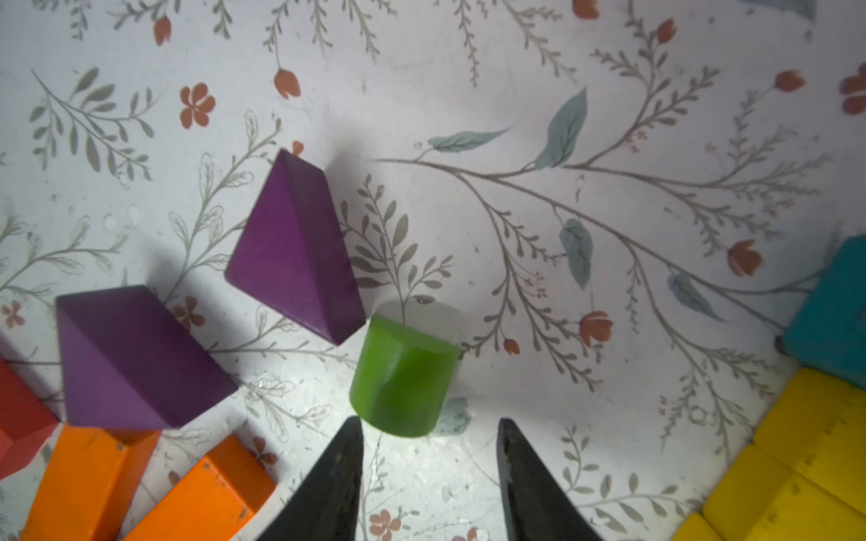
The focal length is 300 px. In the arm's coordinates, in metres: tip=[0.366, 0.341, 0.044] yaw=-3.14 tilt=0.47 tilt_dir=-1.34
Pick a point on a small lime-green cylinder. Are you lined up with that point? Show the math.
Small lime-green cylinder: at (402, 376)
Spot straight below the gripper: (434, 422)
Error right in the picture ≈ -0.010 m
Error up in the picture ≈ 0.017 m
Picture right, in the arm's axes = (cos(yaw), sin(yaw)) = (cos(-3.14), sin(-3.14)) = (-1.000, -0.002)
Picture up, in the arm's axes = (-sin(yaw), cos(yaw)) = (0.002, -1.000)
Move = error right * picture right + error up * picture up = -0.010 * (-1.000, -0.002) + 0.017 * (0.002, -1.000) = (0.010, -0.017) m
New position = tip + move = (0.366, 0.341) + (0.010, -0.017) = (0.376, 0.324) m
Length of the move = sqrt(0.010^2 + (-0.017)^2) = 0.01972 m
Lined up (within 0.02 m)? 0.01972 < 0.02, so yes
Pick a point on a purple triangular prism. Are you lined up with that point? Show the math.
Purple triangular prism: at (136, 361)
Spot straight below the gripper: (434, 422)
Error right in the picture ≈ -0.105 m
Error up in the picture ≈ 0.018 m
Picture right, in the arm's axes = (cos(yaw), sin(yaw)) = (cos(-3.14), sin(-3.14)) = (-1.000, -0.002)
Picture up, in the arm's axes = (-sin(yaw), cos(yaw)) = (0.002, -1.000)
Move = error right * picture right + error up * picture up = -0.105 * (-1.000, -0.002) + 0.018 * (0.002, -1.000) = (0.105, -0.018) m
New position = tip + move = (0.366, 0.341) + (0.105, -0.018) = (0.471, 0.323) m
Length of the move = sqrt(0.105^2 + (-0.018)^2) = 0.107 m
Lined up (within 0.02 m)? 0.107 >= 0.02, so no
